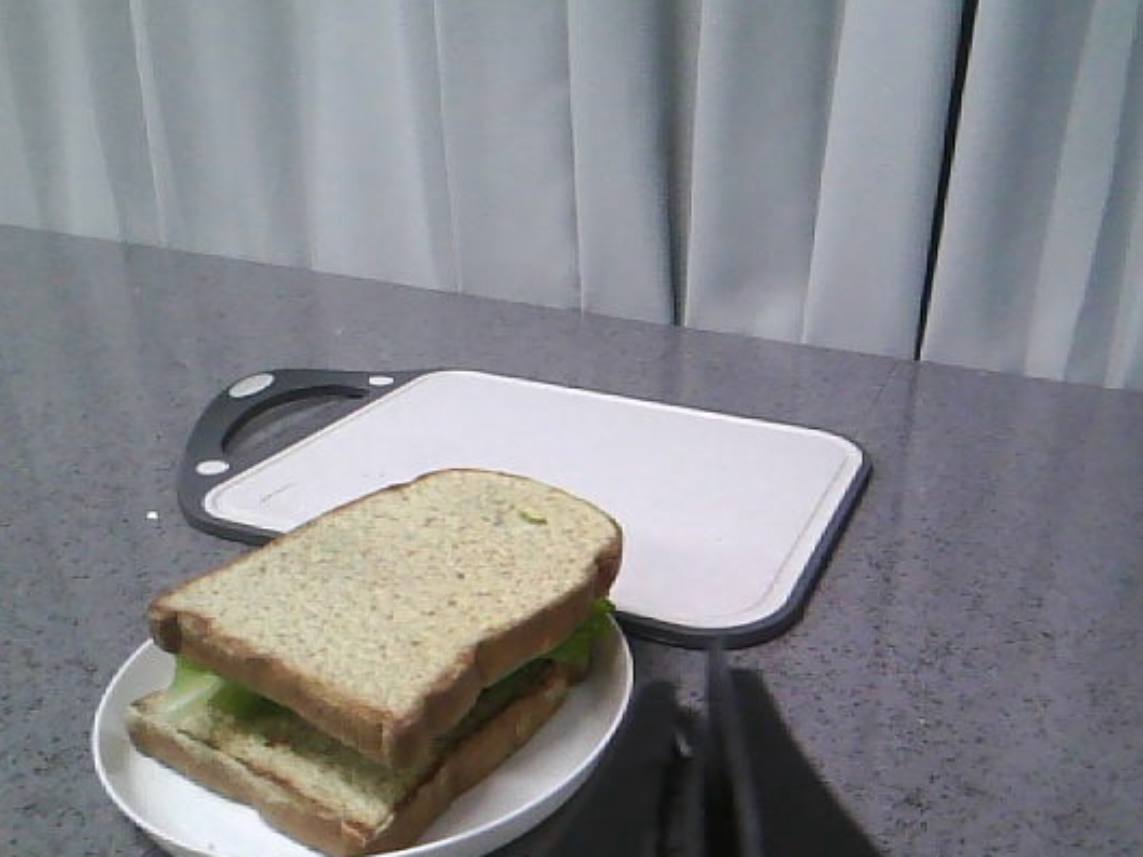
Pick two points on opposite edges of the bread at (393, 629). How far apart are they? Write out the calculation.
True span ≈ 13.7 cm
Opposite edges: (265, 694), (613, 521)
Apparent span = √((613 - 265)² + (694 - 521)²) = 389 px
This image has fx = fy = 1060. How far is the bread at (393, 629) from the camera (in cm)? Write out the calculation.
Depth = focal length · true span / apparent span = 1060 · 13.7 / 389 = 37.3 cm
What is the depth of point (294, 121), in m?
0.923
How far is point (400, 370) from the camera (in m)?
0.743
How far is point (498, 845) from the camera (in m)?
0.333
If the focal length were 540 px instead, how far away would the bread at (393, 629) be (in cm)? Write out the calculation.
Depth = focal length · true span / apparent span = 540 · 13.7 / 389 = 19.0 cm
